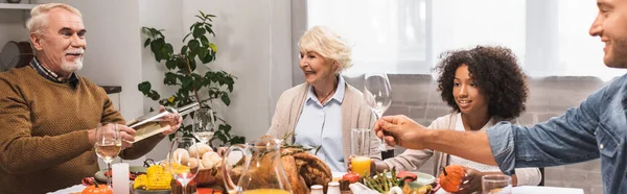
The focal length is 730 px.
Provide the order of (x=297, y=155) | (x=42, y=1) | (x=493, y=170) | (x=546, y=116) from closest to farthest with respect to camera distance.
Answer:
1. (x=297, y=155)
2. (x=493, y=170)
3. (x=546, y=116)
4. (x=42, y=1)

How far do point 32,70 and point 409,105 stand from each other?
2.27m

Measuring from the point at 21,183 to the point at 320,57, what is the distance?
4.68 ft

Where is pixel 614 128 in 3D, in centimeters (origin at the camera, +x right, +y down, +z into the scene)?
(74, 8, 180)

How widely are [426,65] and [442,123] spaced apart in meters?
1.40

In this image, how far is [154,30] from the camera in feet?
15.1

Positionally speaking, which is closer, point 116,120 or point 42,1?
point 116,120

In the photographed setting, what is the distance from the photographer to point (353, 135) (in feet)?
8.01

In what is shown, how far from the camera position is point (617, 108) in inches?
71.0

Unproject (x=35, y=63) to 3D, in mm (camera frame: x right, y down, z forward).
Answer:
(-1186, -145, 3119)

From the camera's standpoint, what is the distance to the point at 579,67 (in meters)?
3.99

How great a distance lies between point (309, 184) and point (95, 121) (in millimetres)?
1287

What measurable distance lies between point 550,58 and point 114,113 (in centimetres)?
237

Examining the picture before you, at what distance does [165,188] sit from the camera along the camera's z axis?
2312 millimetres

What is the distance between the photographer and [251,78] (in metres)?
4.96

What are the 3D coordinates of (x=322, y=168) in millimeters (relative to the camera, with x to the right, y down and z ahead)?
(28, 227, 2318)

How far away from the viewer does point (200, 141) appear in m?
2.84

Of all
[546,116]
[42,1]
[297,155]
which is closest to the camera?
[297,155]

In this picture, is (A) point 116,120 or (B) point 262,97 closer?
(A) point 116,120

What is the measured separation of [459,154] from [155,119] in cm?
112

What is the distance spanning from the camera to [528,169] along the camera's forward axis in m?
2.69

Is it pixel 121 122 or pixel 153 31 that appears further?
pixel 153 31

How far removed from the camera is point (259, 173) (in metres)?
1.71
